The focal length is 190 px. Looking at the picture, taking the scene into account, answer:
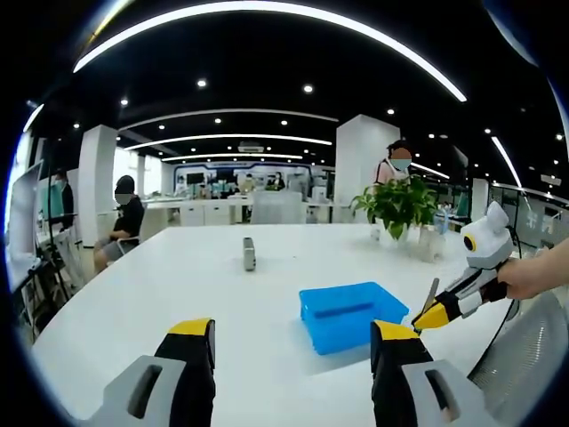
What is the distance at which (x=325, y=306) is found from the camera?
1.112 feet

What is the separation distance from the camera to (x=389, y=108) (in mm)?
2488

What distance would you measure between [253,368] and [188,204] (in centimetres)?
265.5

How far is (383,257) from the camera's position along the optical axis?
653mm

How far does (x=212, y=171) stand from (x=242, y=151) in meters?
0.98

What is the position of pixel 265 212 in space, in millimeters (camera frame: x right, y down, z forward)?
(-266, -170, 1671)

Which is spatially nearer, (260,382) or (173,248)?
(260,382)

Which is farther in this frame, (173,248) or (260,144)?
(260,144)

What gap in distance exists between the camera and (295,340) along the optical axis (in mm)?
268

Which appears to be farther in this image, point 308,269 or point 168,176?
point 168,176

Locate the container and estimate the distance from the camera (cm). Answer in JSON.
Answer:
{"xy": [342, 311], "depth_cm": 34.0}

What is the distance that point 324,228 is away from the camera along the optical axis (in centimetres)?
112.4

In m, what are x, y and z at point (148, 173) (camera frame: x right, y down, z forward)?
(-4.629, -1.844, 4.403)

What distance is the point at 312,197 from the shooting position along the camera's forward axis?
3.65 metres

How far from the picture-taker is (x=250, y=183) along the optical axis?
4788mm

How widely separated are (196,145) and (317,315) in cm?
572.2

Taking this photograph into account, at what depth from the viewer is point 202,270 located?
1.598ft

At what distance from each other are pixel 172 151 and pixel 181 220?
3.67 metres
